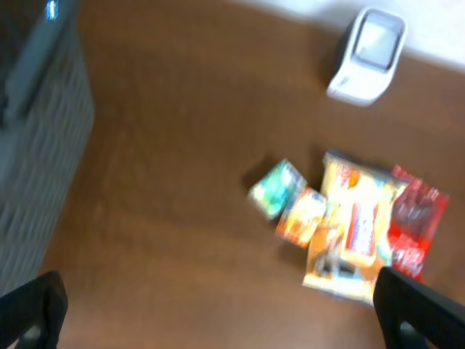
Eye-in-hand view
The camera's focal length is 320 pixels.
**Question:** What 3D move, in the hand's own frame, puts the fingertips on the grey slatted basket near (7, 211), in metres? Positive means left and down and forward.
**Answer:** (+0.170, +0.062, +0.137)

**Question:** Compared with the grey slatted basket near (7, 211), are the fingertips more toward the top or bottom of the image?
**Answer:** bottom

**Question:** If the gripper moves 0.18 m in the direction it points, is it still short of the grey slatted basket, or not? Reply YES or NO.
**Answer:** NO

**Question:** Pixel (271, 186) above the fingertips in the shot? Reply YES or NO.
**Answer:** YES

